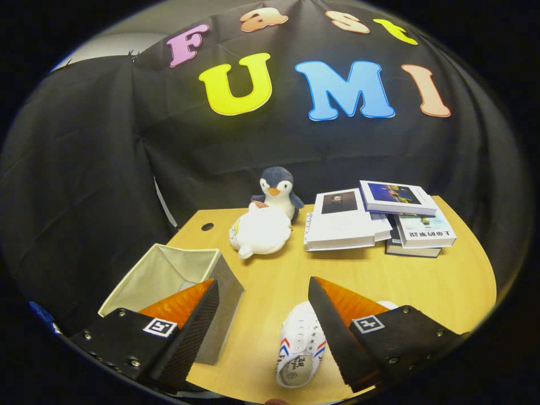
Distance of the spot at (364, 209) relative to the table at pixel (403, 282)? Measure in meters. 0.258 meters or so.
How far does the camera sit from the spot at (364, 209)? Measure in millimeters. Its depth is about 480 millimeters.
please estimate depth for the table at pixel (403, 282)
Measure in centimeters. I'd say 30.7 centimeters.
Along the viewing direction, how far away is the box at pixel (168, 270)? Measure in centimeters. Maybe 39.1 centimeters.
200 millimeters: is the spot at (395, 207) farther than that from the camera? yes
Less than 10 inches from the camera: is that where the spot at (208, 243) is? no
